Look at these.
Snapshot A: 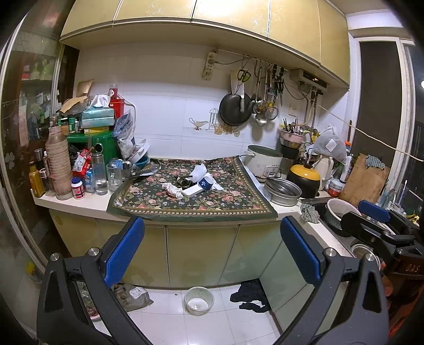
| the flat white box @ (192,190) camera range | 780mm |
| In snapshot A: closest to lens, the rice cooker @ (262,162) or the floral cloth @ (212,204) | The floral cloth |
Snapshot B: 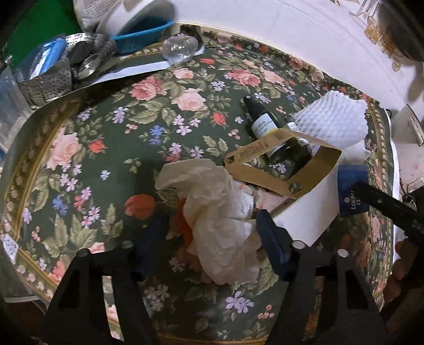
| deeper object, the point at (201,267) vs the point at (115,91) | The point at (115,91) |
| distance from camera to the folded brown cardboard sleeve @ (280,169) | 178mm |
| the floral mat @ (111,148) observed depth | 149mm |
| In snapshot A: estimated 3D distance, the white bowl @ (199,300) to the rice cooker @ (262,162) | 1024mm |
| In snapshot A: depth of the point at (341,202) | 792mm |
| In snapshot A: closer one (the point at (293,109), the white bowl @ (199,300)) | The white bowl @ (199,300) |
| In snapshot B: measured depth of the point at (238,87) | 230mm |
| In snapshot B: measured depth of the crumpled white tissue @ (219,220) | 104mm |
